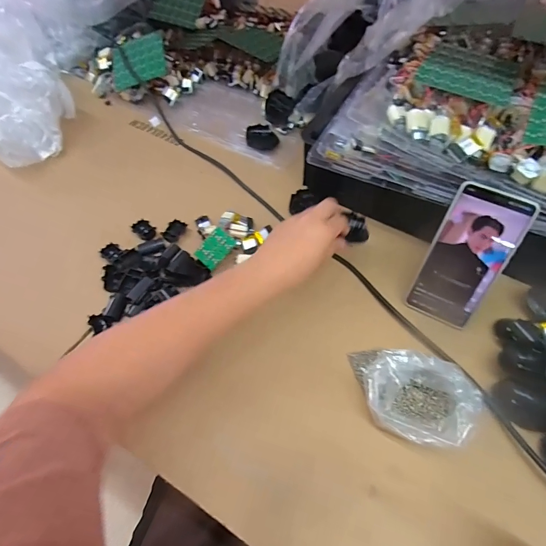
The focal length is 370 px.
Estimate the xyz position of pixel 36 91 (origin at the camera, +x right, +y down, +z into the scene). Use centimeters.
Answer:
(-39.7, -30.4, 61.3)

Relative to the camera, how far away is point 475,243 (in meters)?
0.412

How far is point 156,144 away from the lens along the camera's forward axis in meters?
0.650

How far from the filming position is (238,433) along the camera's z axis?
0.390 m

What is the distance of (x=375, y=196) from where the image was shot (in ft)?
1.900

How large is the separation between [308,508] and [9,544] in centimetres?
26.2

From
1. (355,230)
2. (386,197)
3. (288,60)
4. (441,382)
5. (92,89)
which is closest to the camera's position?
(441,382)

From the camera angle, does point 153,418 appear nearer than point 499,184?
Yes

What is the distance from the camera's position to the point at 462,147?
0.400 metres

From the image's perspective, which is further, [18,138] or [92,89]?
[92,89]

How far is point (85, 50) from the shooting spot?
2.540ft

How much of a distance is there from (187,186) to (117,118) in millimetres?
247

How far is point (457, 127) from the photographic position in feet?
1.333

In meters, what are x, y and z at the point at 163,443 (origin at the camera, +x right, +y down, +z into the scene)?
(-0.106, 0.165, 0.353)

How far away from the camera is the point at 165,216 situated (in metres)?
0.553

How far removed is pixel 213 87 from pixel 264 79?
0.375 feet

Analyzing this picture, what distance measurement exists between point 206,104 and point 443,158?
0.503 metres

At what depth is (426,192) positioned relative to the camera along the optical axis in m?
0.435

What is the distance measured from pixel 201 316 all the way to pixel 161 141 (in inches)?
16.35

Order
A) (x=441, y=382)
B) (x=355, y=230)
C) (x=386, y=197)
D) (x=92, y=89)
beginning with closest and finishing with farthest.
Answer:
(x=441, y=382)
(x=355, y=230)
(x=386, y=197)
(x=92, y=89)

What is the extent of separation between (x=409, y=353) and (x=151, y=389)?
10.74 inches

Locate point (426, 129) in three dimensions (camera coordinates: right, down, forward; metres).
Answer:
(0.174, -0.163, 0.414)

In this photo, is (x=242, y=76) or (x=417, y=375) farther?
(x=242, y=76)
